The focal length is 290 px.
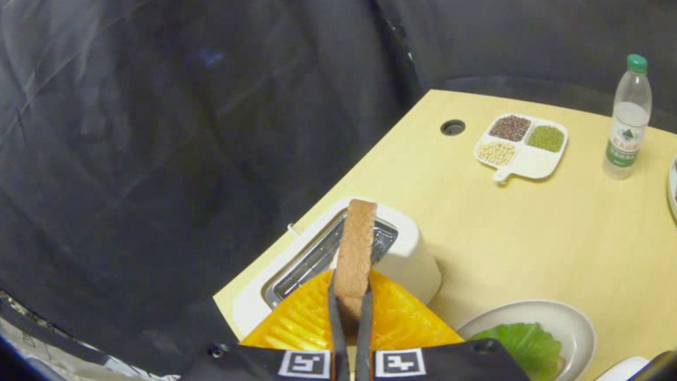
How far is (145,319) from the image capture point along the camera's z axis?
0.71m

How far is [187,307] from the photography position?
0.78m

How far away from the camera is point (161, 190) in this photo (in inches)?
24.39

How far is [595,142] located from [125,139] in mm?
967

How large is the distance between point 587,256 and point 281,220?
29.88 inches

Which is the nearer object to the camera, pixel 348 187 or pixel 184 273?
pixel 348 187

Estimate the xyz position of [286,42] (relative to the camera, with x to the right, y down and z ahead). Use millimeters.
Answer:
(-139, -425, 631)

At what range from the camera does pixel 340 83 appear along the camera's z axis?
2.458 feet

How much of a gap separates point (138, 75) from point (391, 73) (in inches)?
26.79

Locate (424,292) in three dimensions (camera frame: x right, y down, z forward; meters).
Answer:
(0.096, 0.136, 0.301)

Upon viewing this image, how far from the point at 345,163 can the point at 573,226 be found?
0.67m

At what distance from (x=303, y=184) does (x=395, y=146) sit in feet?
1.09

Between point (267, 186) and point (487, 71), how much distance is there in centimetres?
68.5

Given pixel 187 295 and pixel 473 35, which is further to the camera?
pixel 187 295

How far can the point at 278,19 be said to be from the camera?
0.59 metres

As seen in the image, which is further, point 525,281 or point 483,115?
point 483,115

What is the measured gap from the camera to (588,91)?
0.42 m

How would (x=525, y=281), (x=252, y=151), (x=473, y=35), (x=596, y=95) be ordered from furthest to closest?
(x=252, y=151)
(x=473, y=35)
(x=596, y=95)
(x=525, y=281)

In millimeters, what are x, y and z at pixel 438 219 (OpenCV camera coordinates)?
(154, 53, 425)

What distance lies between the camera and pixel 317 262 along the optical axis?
27.0 cm

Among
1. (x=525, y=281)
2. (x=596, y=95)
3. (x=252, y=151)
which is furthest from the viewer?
(x=252, y=151)

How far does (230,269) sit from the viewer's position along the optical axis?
0.81 meters

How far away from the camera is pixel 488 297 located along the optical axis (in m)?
0.31
